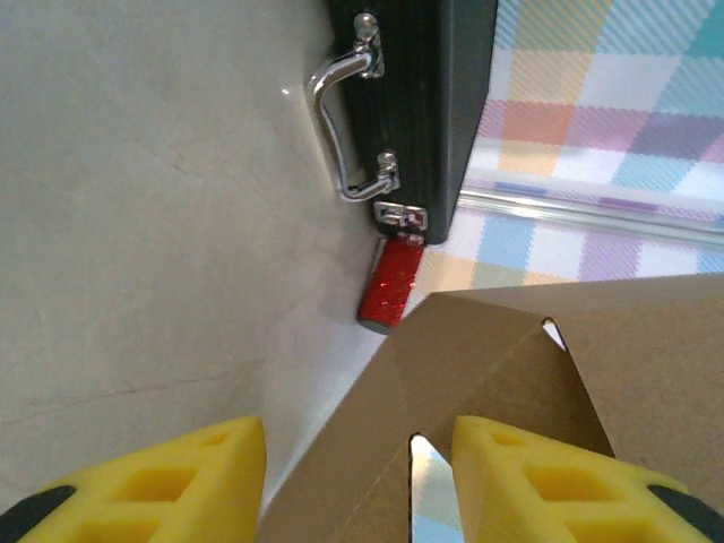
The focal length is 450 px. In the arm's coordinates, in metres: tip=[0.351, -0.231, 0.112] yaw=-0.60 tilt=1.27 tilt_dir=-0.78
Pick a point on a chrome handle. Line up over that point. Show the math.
Chrome handle: pixel (322, 110)
Going straight down, the gripper lands at: (23, 348)
Offset right in the image ≈ 0.173 m
Offset up in the image ≈ 0.015 m
Image right, in the arm's axes = (cos(yaw), sin(yaw)) = (cos(-0.60), sin(-0.60)) = (0.825, -0.565)
Image up, in the arm's axes = (-sin(yaw), cos(yaw)) = (0.565, 0.825)
Move = offset right · image right + offset up · image up = 0.173 · (0.825, -0.565) + 0.015 · (0.565, 0.825) = (0.151, -0.085) m
New position = tip + move = (0.351, -0.231) + (0.151, -0.085) = (0.502, -0.316) m
Distance to move = √(0.151² + (-0.085)²) = 0.173 m
Already lined up (within 0.02 m)? 0.173 ≥ 0.02, so no
